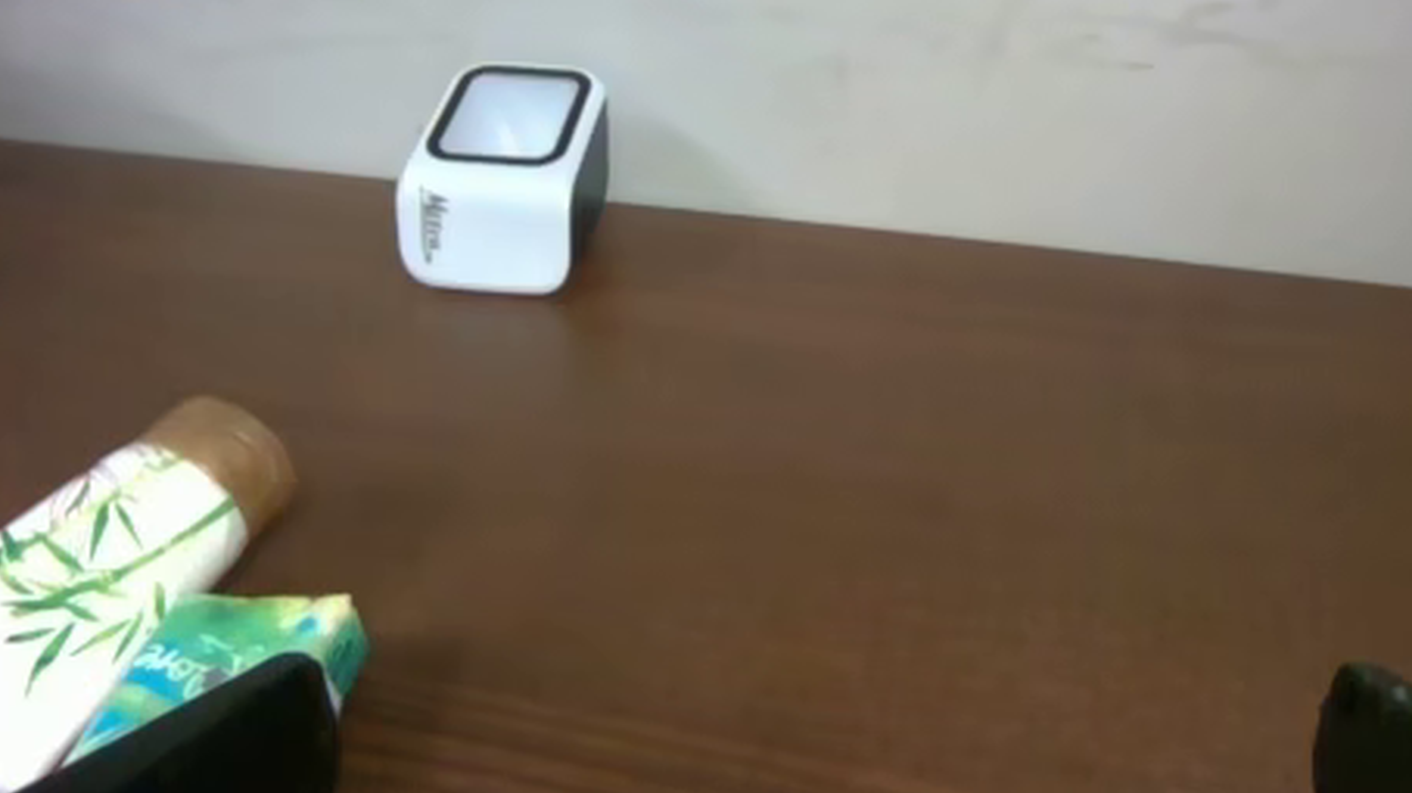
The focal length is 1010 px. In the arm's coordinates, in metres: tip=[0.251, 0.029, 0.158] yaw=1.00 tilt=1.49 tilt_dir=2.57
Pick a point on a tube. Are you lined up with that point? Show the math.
Tube: at (23, 607)
Where the gripper would land if lowered vertically: below the picture
Error right in the picture ≈ -0.202 m
Error up in the picture ≈ 0.124 m
Picture right, in the arm's axes = (cos(yaw), sin(yaw)) = (cos(1.00), sin(1.00)) = (0.540, 0.841)
Picture up, in the arm's axes = (-sin(yaw), cos(yaw)) = (-0.841, 0.540)
Move = error right × picture right + error up × picture up = -0.202 × (0.540, 0.841) + 0.124 × (-0.841, 0.540) = (-0.213, -0.103) m
New position = tip + move = (0.251, 0.029) + (-0.213, -0.103) = (0.038, -0.074) m
Distance to move = √((-0.213)² + (-0.103)²) = 0.237 m
Lined up (within 0.02 m)? 0.237 ≥ 0.02, so no
